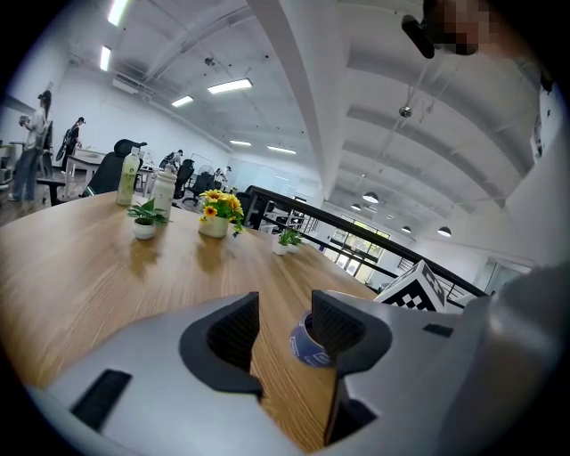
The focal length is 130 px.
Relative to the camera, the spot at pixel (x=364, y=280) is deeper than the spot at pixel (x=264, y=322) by 4.79 m.
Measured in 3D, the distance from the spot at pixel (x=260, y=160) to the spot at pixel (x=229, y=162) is 1.39 m.
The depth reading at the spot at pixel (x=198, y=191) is 3.42 m.
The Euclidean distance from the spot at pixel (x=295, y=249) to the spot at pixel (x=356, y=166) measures 5.10 m.
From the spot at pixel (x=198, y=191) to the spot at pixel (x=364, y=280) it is 6.89 m.
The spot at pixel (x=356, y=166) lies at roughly 4.34 m from the camera.
